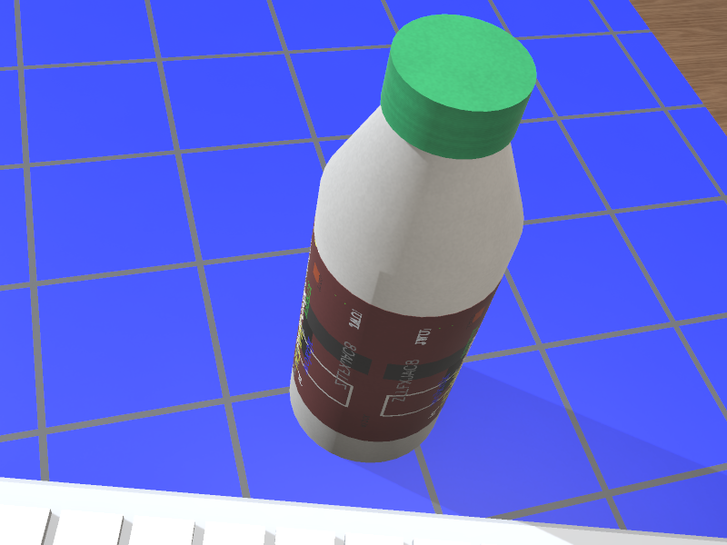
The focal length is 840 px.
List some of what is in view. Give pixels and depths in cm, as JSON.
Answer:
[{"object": "bottle", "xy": [411, 239], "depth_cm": 18.2}]

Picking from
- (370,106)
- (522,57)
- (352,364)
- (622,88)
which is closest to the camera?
(522,57)

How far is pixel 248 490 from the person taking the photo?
25.1 cm

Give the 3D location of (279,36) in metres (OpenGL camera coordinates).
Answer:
(-0.038, 0.107, -0.382)

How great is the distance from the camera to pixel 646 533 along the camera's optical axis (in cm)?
24.7

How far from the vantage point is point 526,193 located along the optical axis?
1.128ft

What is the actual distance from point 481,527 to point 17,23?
284 mm

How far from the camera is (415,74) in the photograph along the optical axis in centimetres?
16.4

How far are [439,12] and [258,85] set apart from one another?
10.7 centimetres

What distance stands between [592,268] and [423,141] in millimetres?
175

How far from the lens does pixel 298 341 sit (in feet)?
0.805

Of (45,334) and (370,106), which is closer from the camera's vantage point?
(45,334)

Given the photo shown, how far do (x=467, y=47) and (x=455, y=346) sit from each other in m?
0.079

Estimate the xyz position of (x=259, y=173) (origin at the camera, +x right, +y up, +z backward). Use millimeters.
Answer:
(-41, 39, -329)

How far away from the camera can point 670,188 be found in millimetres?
358

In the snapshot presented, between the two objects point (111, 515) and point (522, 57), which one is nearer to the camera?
point (522, 57)

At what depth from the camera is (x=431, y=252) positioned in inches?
7.22

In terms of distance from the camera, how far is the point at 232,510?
0.763 feet
